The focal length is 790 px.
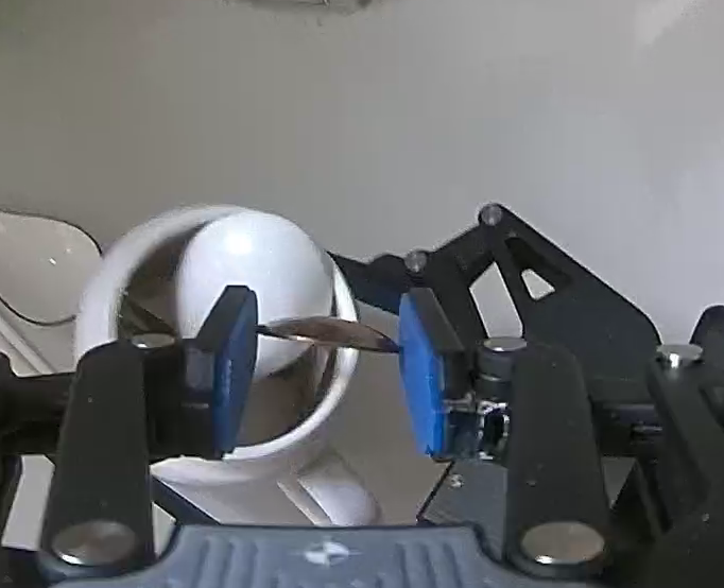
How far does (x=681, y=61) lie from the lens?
42.9cm

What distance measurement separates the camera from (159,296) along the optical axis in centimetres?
21.8

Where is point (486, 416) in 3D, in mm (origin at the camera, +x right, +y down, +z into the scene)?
(17, 17, 107)

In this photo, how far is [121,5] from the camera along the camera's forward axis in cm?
34.2

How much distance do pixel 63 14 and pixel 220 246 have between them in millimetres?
193

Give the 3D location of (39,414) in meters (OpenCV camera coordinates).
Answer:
(-0.039, 0.016, 0.093)

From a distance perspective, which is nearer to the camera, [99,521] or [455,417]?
[99,521]

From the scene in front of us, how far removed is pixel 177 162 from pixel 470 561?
0.297 m

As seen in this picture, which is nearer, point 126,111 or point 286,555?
point 286,555

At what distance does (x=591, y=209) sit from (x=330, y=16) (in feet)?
0.534

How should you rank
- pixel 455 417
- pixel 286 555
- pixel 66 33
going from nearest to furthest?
pixel 286 555
pixel 455 417
pixel 66 33

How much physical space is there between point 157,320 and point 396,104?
0.195 meters

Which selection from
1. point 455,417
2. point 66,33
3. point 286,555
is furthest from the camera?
point 66,33

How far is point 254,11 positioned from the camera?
35.9cm

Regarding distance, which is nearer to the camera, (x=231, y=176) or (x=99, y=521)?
(x=99, y=521)

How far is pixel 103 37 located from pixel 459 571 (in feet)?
1.086

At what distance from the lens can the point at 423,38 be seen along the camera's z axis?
0.383 m

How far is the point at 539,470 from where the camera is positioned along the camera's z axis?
0.075 meters

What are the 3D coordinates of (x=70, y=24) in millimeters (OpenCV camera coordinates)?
(-134, -120, 333)

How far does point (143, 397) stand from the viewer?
0.301ft

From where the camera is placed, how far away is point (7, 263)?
0.307 metres

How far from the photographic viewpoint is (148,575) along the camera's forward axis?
0.062 metres

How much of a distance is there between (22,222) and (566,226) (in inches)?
9.91
